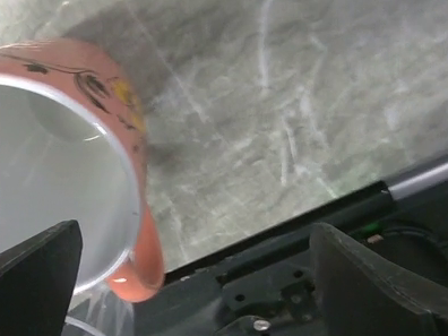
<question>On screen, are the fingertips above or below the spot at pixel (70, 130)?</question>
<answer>Below.</answer>
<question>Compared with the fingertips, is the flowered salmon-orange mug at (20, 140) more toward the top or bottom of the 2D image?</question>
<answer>Top.</answer>
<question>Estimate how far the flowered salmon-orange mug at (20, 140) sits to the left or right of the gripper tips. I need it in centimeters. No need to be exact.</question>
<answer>8 cm left.</answer>
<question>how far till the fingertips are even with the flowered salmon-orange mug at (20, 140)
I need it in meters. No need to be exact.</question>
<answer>0.06 m.</answer>
